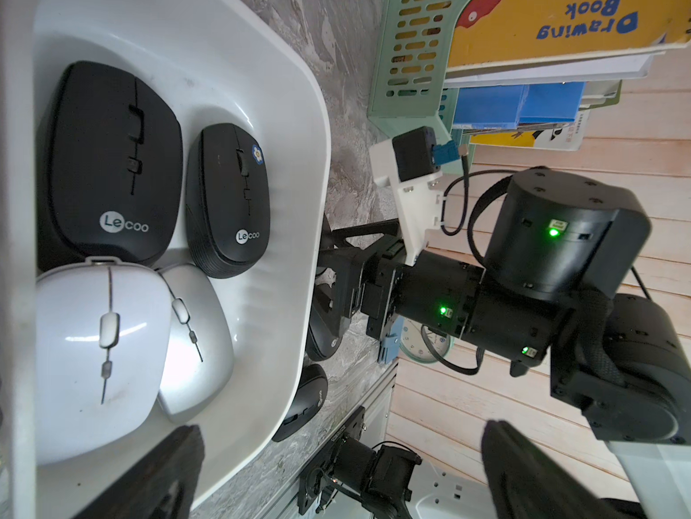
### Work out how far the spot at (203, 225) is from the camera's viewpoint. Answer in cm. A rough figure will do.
18 centimeters

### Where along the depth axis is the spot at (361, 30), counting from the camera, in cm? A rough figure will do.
33 centimeters

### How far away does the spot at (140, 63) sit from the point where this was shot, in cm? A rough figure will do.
16 centimeters

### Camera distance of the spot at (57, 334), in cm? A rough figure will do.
11 centimeters

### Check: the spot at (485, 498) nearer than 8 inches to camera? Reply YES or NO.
NO

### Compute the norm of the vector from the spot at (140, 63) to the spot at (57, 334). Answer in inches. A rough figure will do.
5 inches

